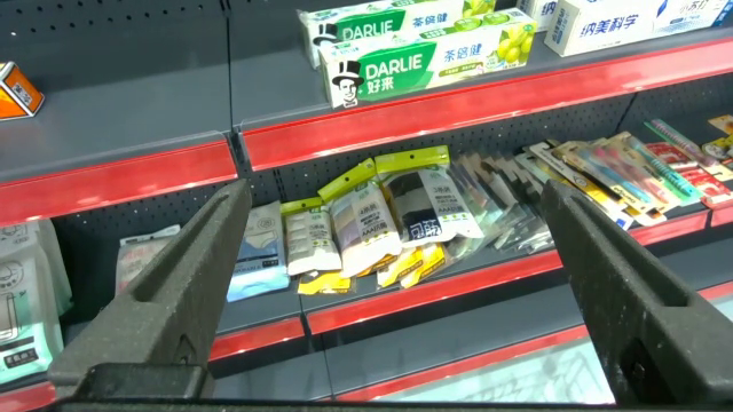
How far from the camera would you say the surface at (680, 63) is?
Roughly 45.9 centimetres
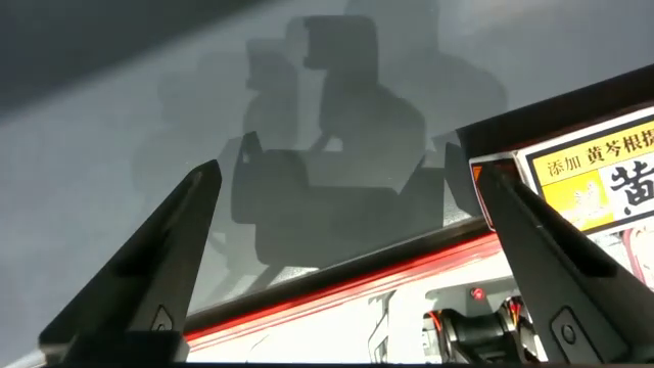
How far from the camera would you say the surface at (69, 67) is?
Roughly 18.3 centimetres
